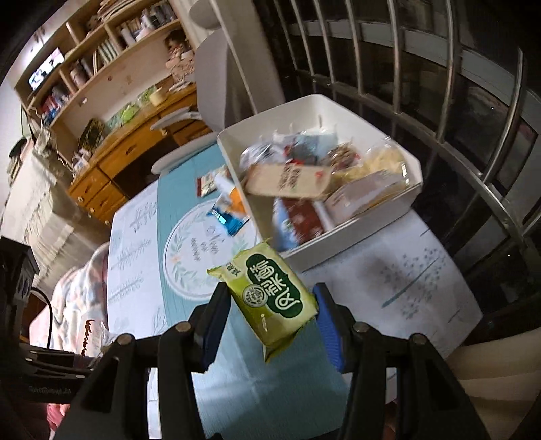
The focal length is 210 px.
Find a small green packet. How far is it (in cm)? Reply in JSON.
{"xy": [273, 300], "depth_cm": 11.2}
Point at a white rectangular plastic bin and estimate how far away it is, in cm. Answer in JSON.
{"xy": [305, 112], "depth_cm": 40.8}
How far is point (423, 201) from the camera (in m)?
0.391
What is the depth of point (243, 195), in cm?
27.2
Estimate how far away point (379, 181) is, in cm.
20.2
